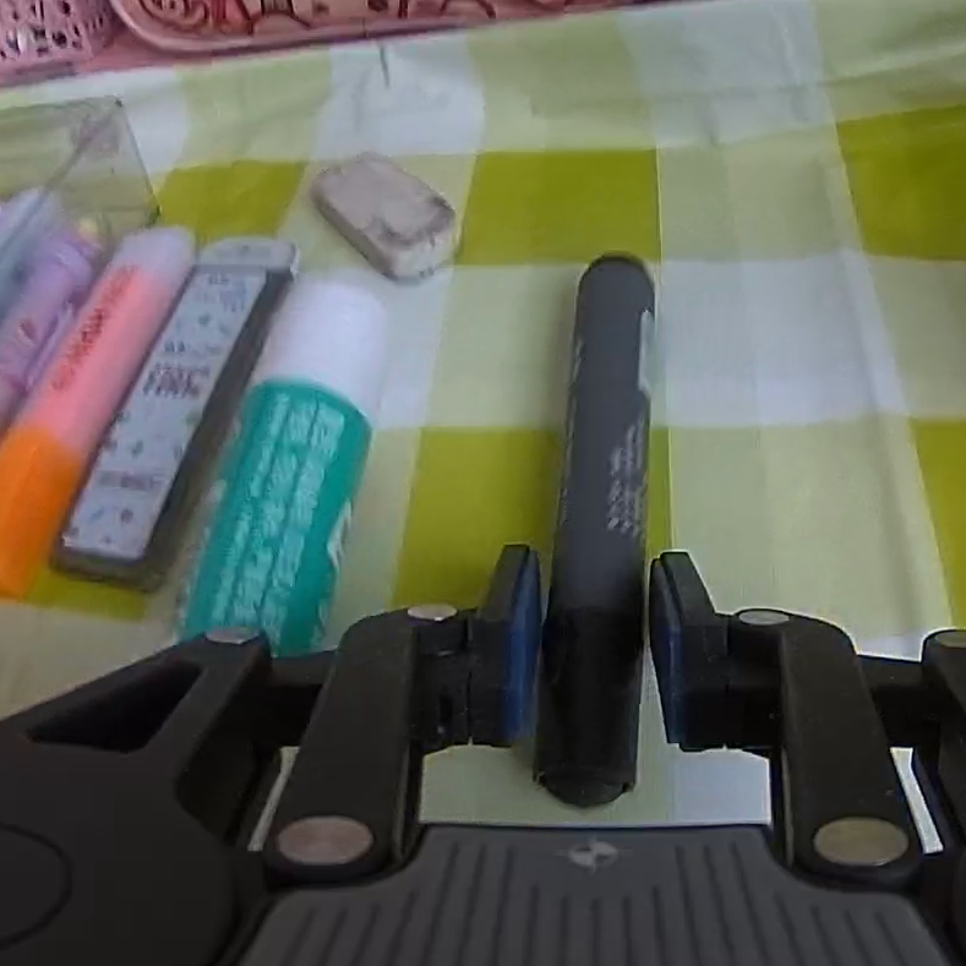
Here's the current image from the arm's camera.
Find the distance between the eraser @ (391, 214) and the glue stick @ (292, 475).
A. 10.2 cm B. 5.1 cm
A

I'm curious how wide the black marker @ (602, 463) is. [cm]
1.5 cm

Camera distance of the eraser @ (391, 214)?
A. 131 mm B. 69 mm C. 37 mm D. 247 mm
D

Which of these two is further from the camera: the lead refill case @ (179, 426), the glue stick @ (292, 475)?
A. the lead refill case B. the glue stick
A

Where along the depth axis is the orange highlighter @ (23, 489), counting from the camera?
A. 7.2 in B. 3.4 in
A

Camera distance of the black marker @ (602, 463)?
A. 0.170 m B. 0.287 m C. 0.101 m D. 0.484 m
A

